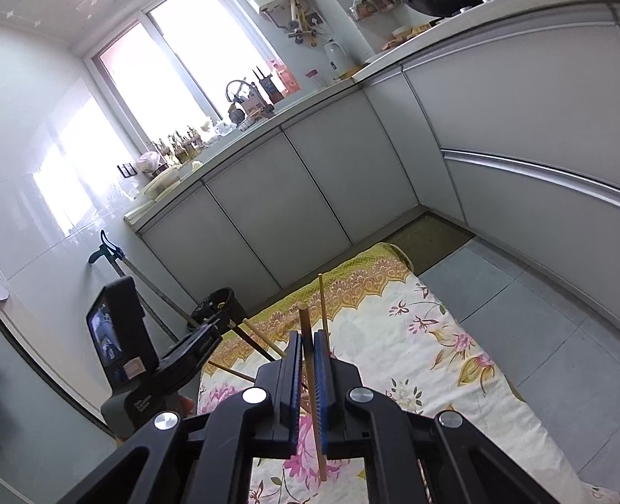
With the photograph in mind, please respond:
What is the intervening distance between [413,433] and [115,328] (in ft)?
0.687

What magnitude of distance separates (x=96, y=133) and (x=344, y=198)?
1462mm

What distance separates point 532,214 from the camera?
58.1cm

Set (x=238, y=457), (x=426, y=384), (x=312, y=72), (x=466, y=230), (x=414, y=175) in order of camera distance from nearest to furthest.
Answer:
(x=238, y=457) → (x=426, y=384) → (x=466, y=230) → (x=414, y=175) → (x=312, y=72)

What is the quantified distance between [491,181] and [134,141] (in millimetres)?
2006

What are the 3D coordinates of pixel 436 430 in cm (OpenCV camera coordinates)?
(3.5, 4.8, 6.1)

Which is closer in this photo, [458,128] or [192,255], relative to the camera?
[458,128]

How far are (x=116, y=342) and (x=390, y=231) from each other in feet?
4.408

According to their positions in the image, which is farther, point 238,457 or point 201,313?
point 201,313

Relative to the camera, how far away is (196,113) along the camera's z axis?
5.305 feet

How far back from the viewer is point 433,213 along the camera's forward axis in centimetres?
135.5

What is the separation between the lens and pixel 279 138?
113.5 centimetres

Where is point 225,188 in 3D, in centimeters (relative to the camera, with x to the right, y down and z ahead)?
(-36.0, -27.4, 117.1)

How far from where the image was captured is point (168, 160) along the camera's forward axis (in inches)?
63.21

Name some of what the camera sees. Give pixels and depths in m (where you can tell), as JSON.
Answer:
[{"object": "black chopstick", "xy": [257, 347]}, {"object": "light wooden chopstick", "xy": [317, 441]}, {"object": "floral cloth", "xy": [429, 357], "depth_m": 0.412}]

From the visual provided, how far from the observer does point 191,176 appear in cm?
111.5

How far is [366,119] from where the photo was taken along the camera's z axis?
1158mm

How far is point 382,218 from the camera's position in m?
1.350
